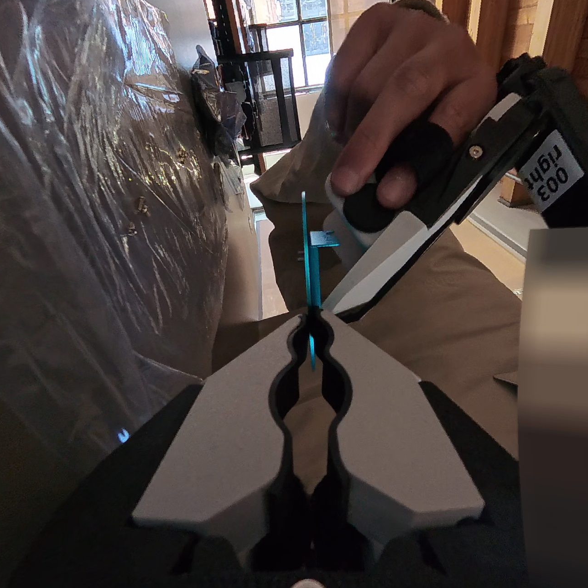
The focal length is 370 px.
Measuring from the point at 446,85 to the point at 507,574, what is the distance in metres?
0.210

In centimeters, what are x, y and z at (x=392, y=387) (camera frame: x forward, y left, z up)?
(9.1, -2.6, -2.5)

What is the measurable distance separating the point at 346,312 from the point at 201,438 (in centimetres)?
12.2

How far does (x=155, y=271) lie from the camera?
0.172 metres

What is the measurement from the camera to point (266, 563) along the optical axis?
0.154 metres

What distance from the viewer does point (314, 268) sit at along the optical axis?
16.6 cm

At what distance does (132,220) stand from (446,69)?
0.533 feet

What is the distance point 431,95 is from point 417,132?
18 mm

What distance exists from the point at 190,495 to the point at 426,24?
233 millimetres

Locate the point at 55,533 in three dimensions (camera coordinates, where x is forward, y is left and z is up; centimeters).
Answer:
(5.9, 4.0, -4.1)

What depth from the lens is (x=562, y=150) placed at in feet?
0.660

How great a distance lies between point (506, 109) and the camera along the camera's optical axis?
188mm

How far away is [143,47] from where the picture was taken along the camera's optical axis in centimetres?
23.3

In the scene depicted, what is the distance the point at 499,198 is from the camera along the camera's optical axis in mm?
4120

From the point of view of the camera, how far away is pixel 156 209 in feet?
0.632

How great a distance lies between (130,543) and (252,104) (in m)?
2.370

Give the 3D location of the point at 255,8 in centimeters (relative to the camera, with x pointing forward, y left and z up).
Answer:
(567.8, 47.2, 373.9)

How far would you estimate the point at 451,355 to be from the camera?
1.035ft
